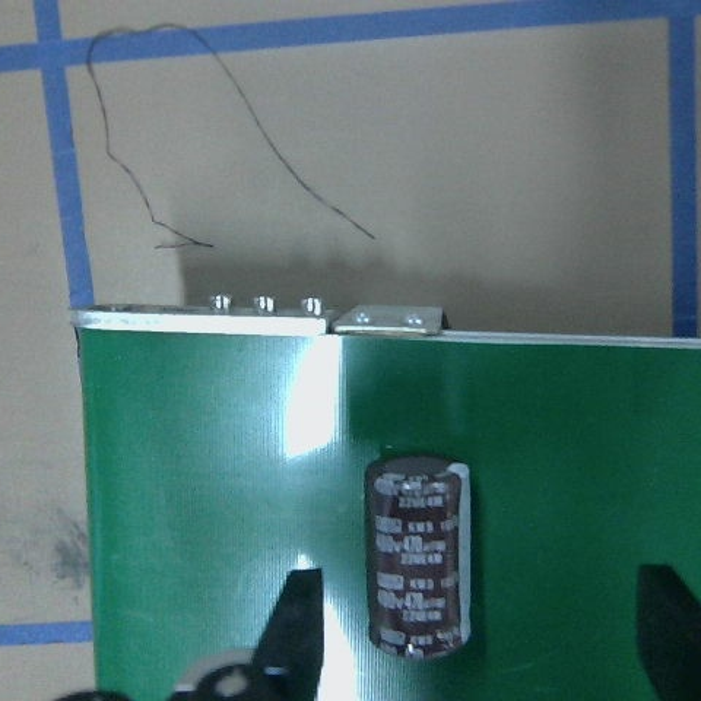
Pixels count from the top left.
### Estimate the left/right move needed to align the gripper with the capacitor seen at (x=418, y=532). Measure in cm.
Left: 1.4 cm.

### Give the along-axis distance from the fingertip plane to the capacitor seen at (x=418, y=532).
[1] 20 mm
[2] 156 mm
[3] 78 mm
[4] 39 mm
4

